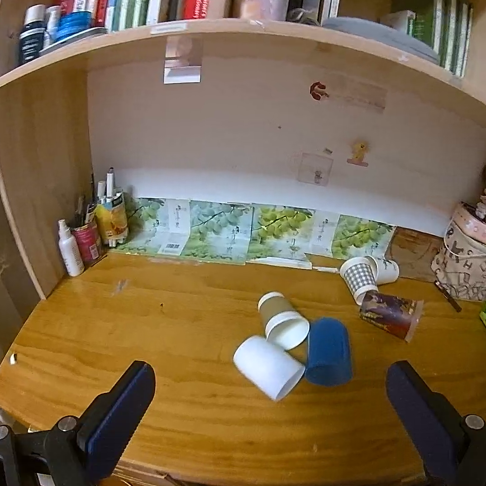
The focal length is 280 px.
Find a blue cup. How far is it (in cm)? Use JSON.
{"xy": [329, 351], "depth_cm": 37.5}
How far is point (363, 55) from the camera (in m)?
0.384
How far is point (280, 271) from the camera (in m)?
0.593
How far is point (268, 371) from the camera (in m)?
0.351
